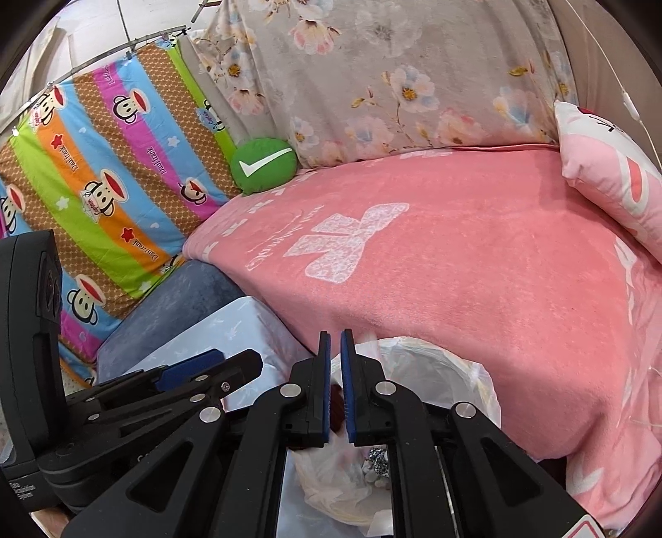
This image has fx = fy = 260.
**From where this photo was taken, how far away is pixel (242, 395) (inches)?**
14.9 in, roughly.

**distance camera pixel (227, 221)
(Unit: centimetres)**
That's 104.1 cm.

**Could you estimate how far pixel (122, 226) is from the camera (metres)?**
The depth is 0.812 m.

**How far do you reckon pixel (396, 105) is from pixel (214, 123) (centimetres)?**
Approximately 92.5 cm.

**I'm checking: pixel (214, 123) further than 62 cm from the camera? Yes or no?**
Yes.

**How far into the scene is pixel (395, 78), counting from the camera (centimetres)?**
About 61.7 cm from the camera.

